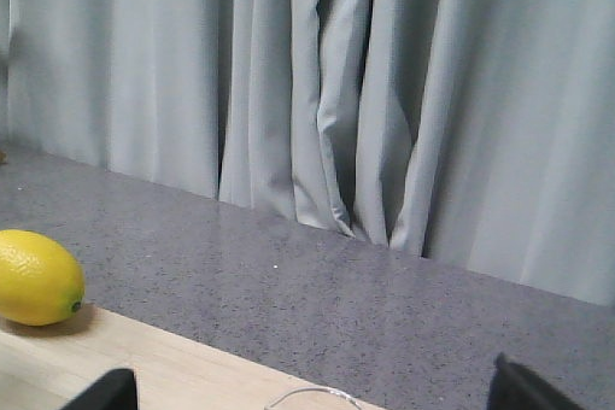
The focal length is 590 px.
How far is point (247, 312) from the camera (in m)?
0.525
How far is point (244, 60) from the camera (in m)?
0.696
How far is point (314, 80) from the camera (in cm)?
65.7
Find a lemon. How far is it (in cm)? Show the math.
Position in the image: (29, 280)
Endpoints: (21, 322), (39, 234)
Span in pixels = √((39 - 21)² + (322 - 234)²) = 90 px
True span ≈ 6.2 cm
Depth = focal length · true span / span in pixels = 590 · 6.2 / 90 = 40.6 cm
